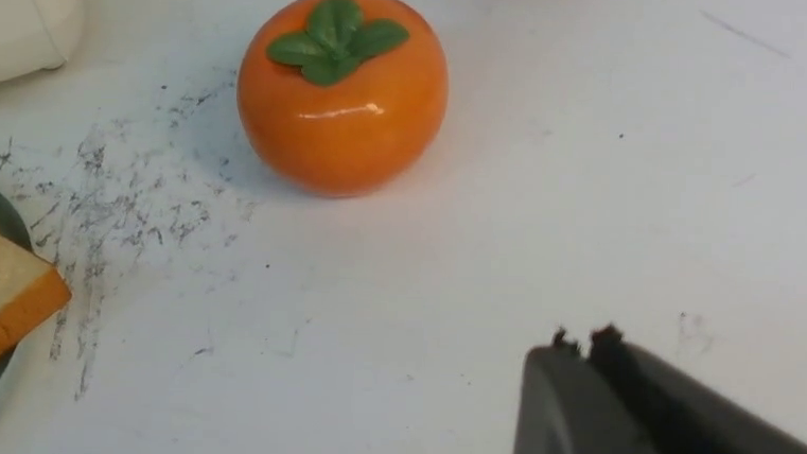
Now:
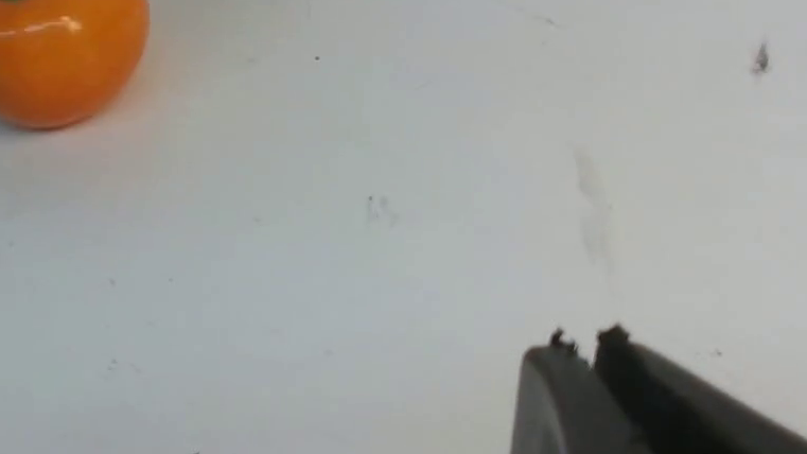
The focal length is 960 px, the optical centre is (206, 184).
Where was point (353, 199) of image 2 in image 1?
[666, 315]
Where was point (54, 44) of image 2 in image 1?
[358, 128]
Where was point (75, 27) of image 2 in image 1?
[380, 112]
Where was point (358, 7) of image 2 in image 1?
[670, 77]
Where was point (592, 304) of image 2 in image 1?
out of view
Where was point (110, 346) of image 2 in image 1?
[412, 449]
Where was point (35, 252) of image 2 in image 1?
[334, 334]
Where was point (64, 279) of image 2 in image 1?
[363, 367]
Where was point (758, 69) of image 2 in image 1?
out of view
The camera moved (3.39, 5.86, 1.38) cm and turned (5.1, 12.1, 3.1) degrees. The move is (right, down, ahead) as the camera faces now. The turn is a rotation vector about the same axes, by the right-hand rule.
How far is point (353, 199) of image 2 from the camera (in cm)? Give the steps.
Same point in image 1: (666, 315)
Lens distortion: small
With the camera's turn undone = (666, 315) rotated by (-5.1, -12.1, -3.1) degrees = (449, 372)
Disparity in y = 372 - 199 = 173 px
Pixels from centre = 372 - 184 = 188 px
Depth = (focal length * move down - pixels from centre * move ahead) / disparity = (960 * 5.86 - 188 * 1.38) / 173 = (5625.6 - 259.44) / 173 = 5366.16 / 173 = 31.0 cm
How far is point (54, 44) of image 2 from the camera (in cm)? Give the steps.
Same point in image 1: (358, 128)
Lens distortion: small
With the camera's turn undone = (358, 128) rotated by (-5.1, -12.1, -3.1) degrees = (153, 211)
Disparity in y = 211 - 44 = 167 px
Pixels from centre = 211 - 184 = 27 px
Depth = (focal length * move down - pixels from centre * move ahead) / disparity = (960 * 5.86 - 27 * 1.38) / 167 = (5625.6 - 37.26) / 167 = 5588.34 / 167 = 33.5 cm
